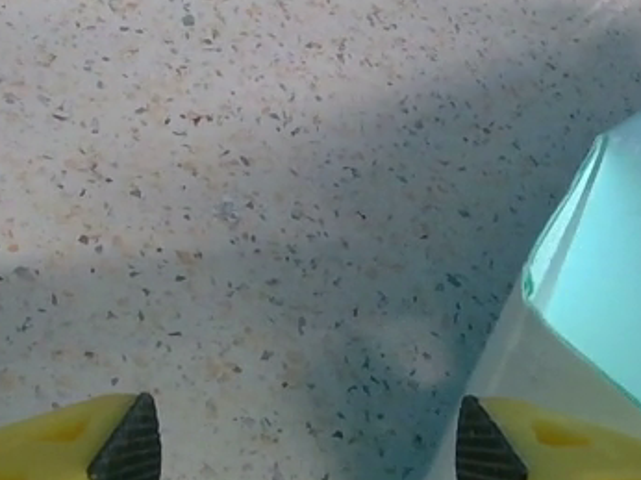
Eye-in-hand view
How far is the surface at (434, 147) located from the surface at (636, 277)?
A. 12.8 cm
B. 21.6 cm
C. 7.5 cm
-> A.
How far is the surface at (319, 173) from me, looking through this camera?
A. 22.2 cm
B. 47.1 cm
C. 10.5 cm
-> A.
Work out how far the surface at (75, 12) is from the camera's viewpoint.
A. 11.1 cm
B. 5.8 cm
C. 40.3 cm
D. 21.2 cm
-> D.
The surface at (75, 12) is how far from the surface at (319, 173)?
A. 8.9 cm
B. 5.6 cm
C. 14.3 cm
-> A.
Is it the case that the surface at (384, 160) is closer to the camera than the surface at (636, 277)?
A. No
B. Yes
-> A.
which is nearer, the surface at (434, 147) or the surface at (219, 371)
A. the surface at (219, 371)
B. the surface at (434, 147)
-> A.
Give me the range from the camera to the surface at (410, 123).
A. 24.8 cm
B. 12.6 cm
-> A.
